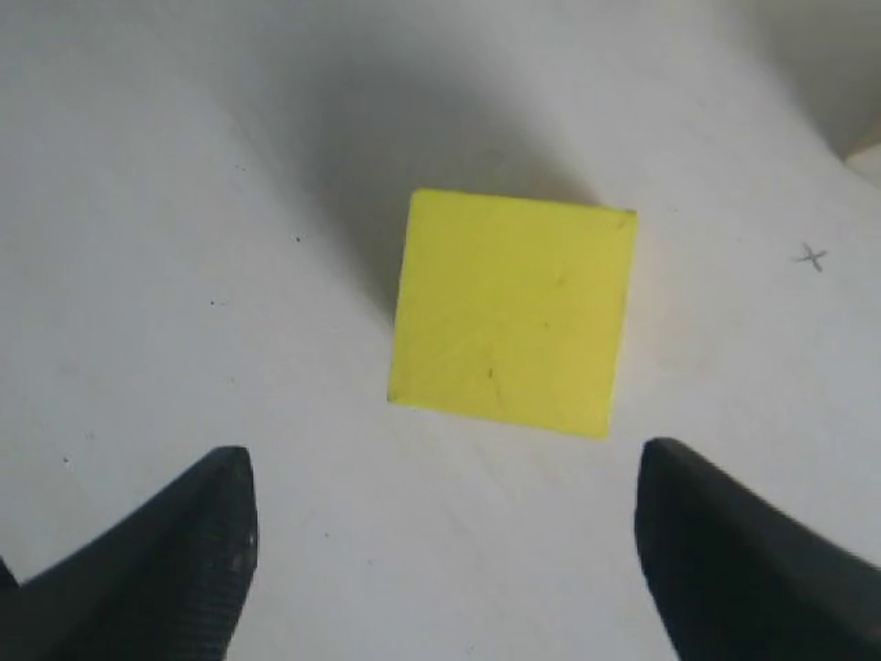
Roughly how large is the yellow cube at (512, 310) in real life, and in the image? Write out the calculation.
Actual size ≈ 5.9 cm
Edges: (398, 295), (623, 325)
Apparent size = √((623 − 398)² + (325 − 295)²) = 227 px
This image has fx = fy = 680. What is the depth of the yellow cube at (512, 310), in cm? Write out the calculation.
Depth = focal length × actual size / apparent size = 680 × 5.9 / 227 = 17.7 cm
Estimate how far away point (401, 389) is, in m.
0.182
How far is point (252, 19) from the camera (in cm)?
25.5
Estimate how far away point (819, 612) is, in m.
0.068
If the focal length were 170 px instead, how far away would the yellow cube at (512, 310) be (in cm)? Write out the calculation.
Depth = focal length × actual size / apparent size = 170 × 5.9 / 227 = 4.4 cm
